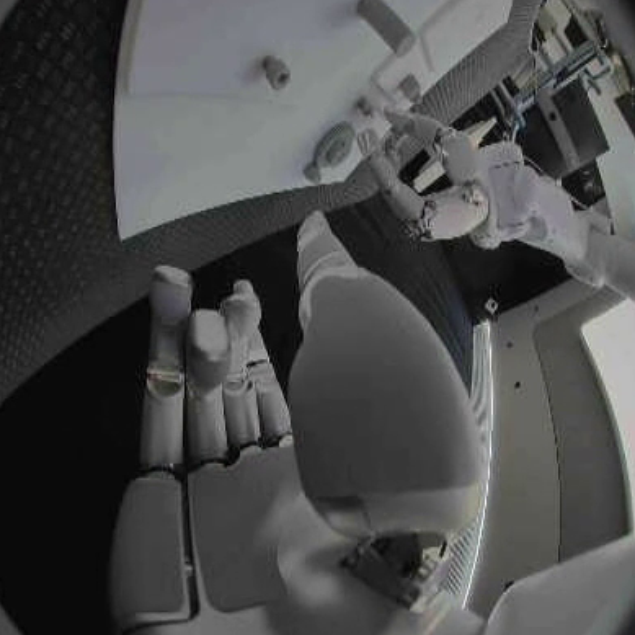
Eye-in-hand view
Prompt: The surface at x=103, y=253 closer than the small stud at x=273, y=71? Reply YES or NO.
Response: NO

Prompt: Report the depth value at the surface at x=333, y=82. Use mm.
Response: About 147 millimeters from the camera.

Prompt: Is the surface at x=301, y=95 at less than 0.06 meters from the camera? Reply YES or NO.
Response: NO

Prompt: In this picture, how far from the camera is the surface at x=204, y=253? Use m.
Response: 0.282 meters.

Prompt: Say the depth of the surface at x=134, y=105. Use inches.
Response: Looks like 2.5 inches.

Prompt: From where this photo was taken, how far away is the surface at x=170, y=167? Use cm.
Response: That's 11.8 centimeters.

